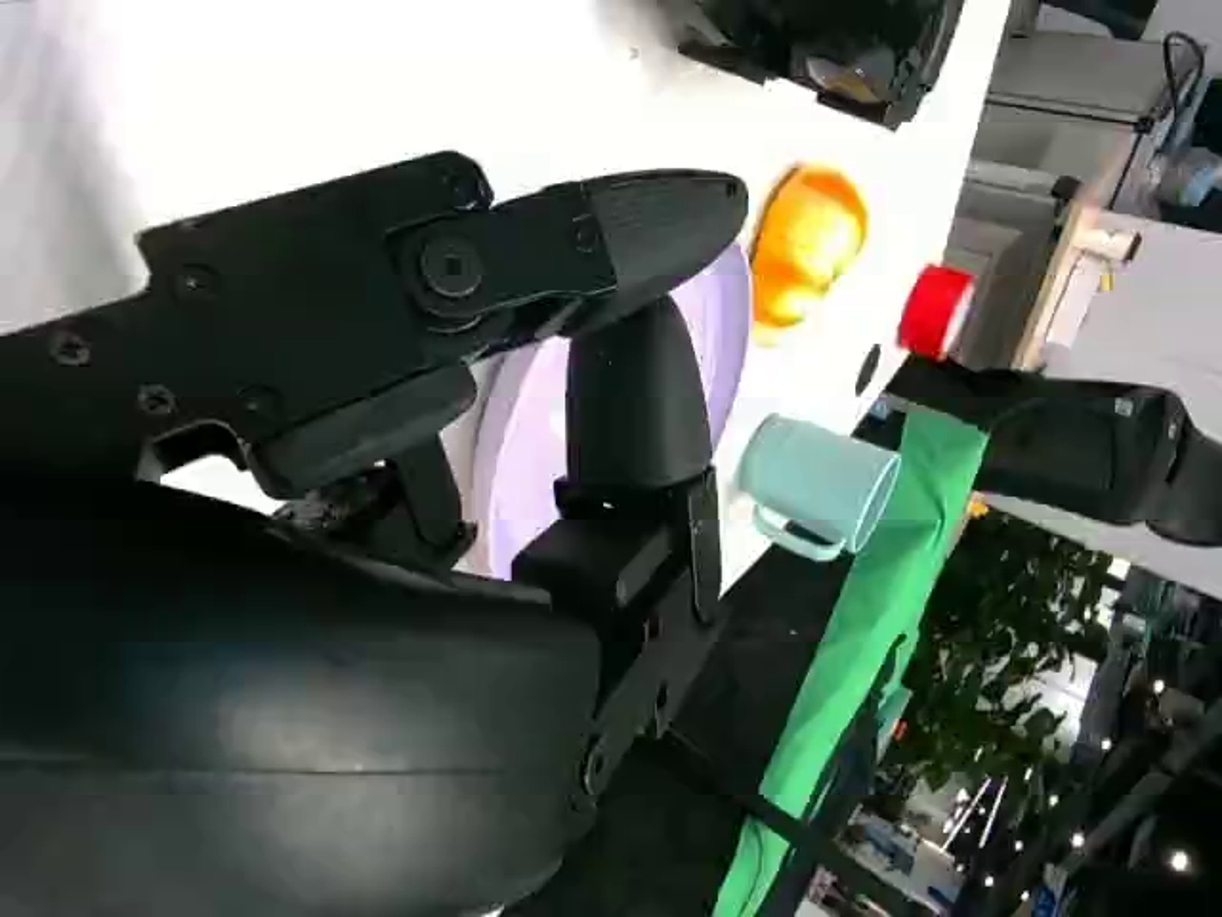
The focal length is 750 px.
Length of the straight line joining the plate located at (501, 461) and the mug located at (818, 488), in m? 0.310 meters
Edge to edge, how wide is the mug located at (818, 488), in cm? 11.4 centimeters
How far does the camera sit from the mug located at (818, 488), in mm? 523 millimeters
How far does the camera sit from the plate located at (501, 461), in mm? 275 millimeters
